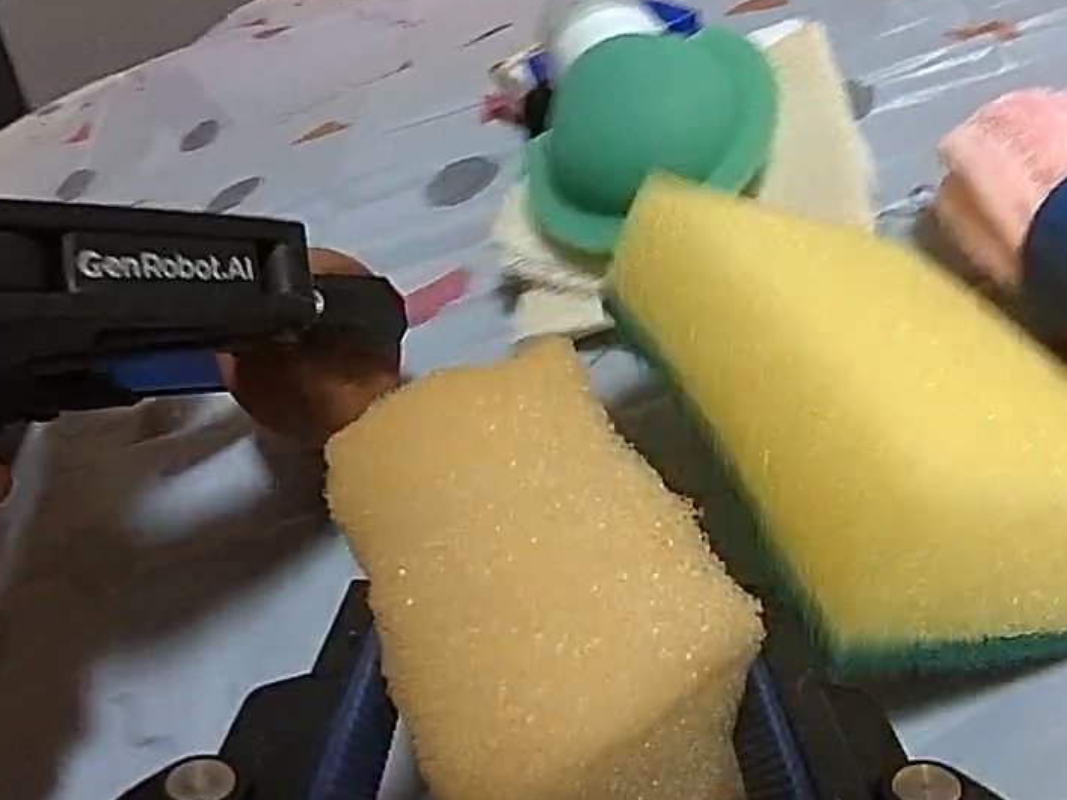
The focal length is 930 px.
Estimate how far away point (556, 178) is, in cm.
25.1
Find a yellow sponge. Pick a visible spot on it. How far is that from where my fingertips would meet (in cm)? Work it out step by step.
Where the fingertips would meet: pixel (566, 617), depth: about 12.9 cm
Yellow sponge: pixel (569, 643), depth: about 9.8 cm
Ahead = object depth - fingertip depth = 9.8 - 12.9 = -3.1 cm
Right of the fingertips: about 0.0 cm
Down from the fingertips: about -0.6 cm
Straight-line distance = sqrt(ahead^2 + right^2 + down^2) = sqrt((-3.1)^2 + 0.0^2 + (-0.6)^2) = 3.2 cm
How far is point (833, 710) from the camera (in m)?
0.087
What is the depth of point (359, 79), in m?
0.551
